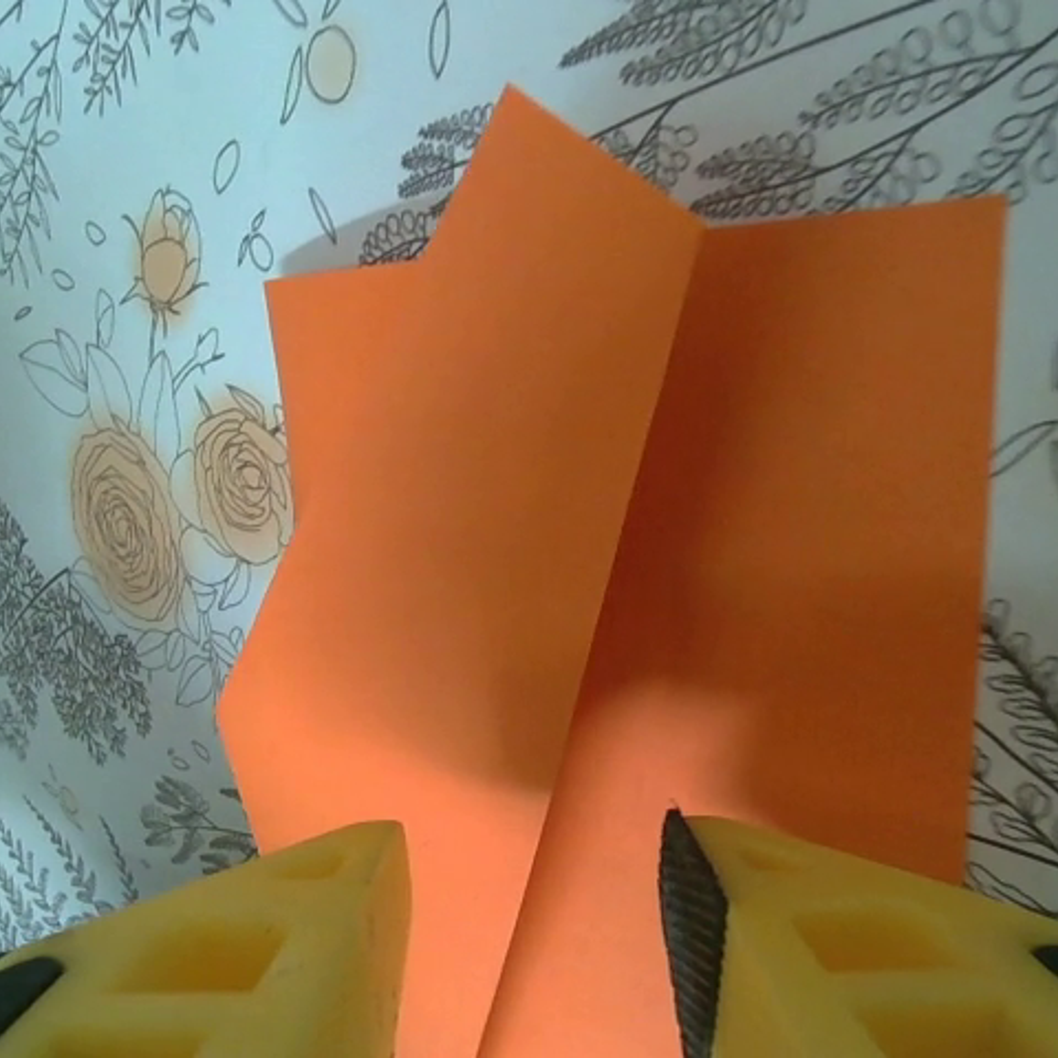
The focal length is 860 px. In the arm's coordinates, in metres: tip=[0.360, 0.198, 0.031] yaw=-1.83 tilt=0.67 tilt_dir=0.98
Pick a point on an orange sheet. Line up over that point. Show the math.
Orange sheet: at (468, 424)
Where the gripper would land: (620, 790)
Error right in the image ≈ -0.015 m
Error up in the image ≈ 0.045 m
Image right, in the arm's axes = (cos(yaw), sin(yaw)) = (cos(-1.83), sin(-1.83)) = (-0.256, -0.967)
Image up, in the arm's axes = (-sin(yaw), cos(yaw)) = (0.967, -0.256)
Move = error right × image right + error up × image up = -0.015 × (-0.256, -0.967) + 0.045 × (0.967, -0.256) = (0.047, 0.003) m
New position = tip + move = (0.360, 0.198) + (0.047, 0.003) = (0.407, 0.201) m
Length of the move = √(0.047² + 0.003²) = 0.047 m
Lined up before moving (within 0.02 m)? 0.047 ≥ 0.02, so no
